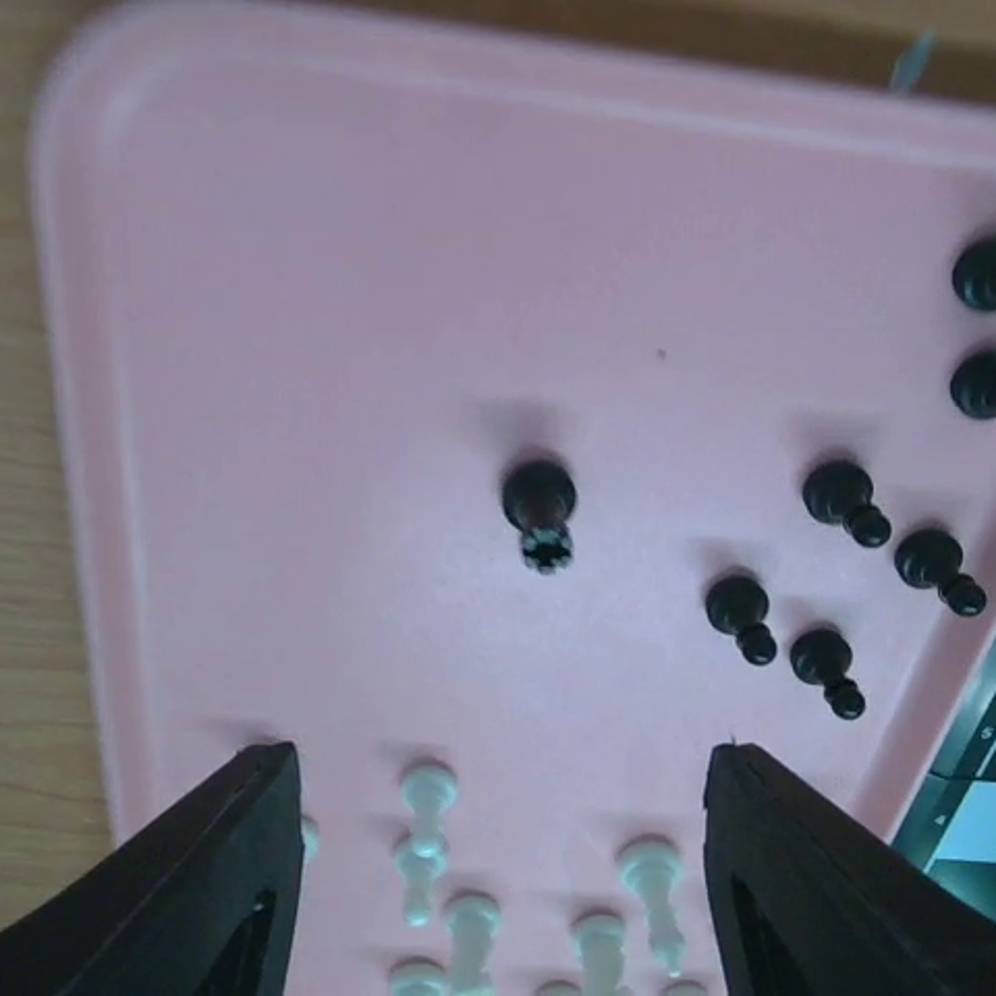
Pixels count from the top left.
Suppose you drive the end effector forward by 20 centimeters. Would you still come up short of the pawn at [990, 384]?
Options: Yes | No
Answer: No
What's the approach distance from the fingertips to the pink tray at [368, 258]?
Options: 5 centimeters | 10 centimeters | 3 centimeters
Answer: 10 centimeters
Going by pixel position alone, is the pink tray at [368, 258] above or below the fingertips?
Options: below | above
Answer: above
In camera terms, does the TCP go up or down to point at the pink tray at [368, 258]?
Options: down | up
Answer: up
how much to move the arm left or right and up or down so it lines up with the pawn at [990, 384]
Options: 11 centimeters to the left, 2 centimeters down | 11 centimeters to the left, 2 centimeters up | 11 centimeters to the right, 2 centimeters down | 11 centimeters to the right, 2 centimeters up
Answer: 11 centimeters to the right, 2 centimeters up
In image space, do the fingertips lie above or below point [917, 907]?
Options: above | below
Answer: above
